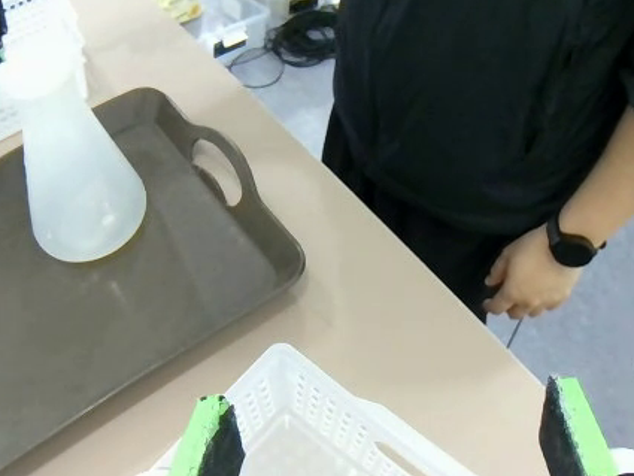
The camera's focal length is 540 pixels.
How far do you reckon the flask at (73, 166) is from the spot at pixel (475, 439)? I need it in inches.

Around 13.8 inches.

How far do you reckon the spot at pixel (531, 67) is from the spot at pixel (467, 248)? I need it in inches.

Around 9.9 inches.

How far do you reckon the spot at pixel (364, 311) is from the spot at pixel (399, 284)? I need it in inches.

Around 1.5 inches.

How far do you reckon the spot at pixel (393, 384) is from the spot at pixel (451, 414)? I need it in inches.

Around 1.9 inches.

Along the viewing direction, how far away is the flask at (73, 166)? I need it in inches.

Around 14.5 inches.

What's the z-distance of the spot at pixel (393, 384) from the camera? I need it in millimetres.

That's 379 millimetres.

